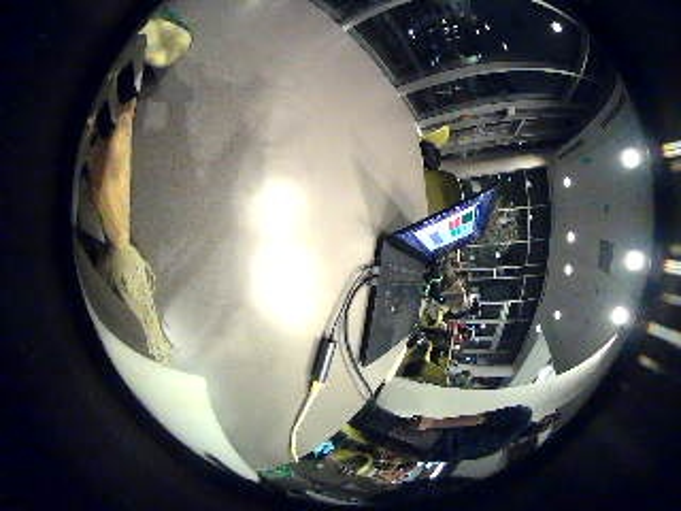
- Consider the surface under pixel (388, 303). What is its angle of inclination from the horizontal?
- 0°
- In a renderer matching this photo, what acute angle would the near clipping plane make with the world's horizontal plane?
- 49°
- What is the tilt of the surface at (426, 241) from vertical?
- 21°
